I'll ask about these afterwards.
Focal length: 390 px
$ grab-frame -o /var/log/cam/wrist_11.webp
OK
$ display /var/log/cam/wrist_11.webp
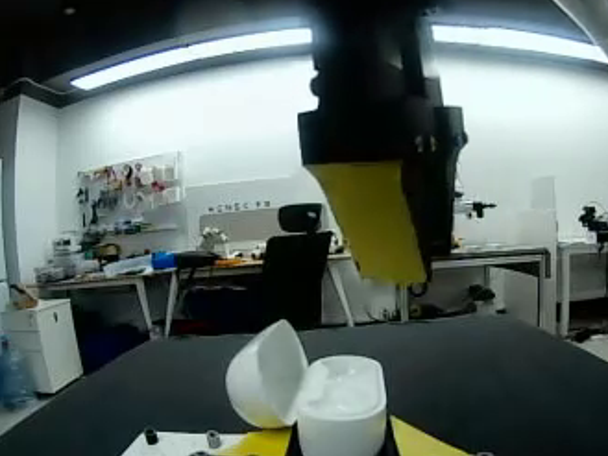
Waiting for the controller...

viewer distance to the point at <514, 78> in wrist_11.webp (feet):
9.8
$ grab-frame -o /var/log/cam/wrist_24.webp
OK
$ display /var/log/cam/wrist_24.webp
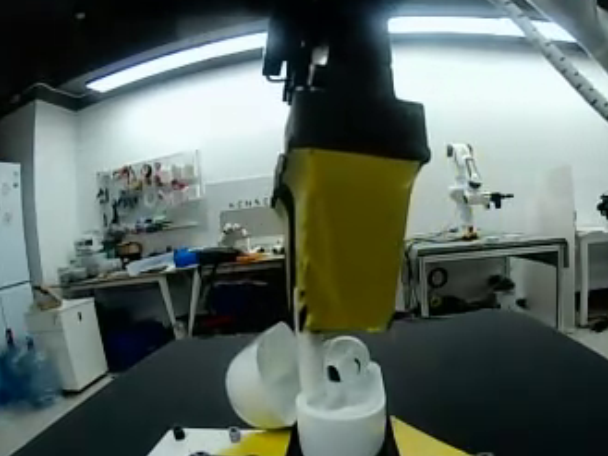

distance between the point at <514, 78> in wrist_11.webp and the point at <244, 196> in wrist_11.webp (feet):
8.5
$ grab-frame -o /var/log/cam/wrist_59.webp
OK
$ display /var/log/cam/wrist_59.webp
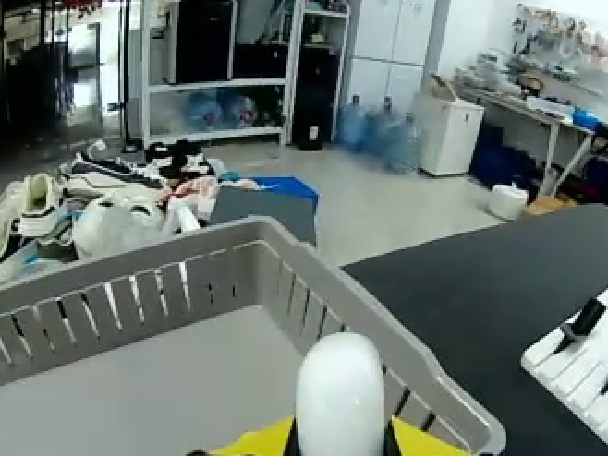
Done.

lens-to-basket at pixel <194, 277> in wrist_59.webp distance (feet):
1.0
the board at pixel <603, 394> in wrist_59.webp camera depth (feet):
0.8
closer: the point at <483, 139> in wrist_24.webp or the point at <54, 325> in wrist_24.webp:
point at <54, 325> in wrist_24.webp
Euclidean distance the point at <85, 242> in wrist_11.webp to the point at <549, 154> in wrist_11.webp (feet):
14.0
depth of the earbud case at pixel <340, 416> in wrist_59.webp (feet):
0.3
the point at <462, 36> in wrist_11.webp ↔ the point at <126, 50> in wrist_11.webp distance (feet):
9.1
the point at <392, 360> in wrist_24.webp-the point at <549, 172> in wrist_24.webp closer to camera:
point at <392, 360> in wrist_24.webp
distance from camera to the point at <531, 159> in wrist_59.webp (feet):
9.1
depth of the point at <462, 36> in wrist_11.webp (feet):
8.7
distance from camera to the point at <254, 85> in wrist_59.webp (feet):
10.0
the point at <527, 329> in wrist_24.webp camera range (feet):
1.7
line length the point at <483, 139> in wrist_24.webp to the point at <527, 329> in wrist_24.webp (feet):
9.1
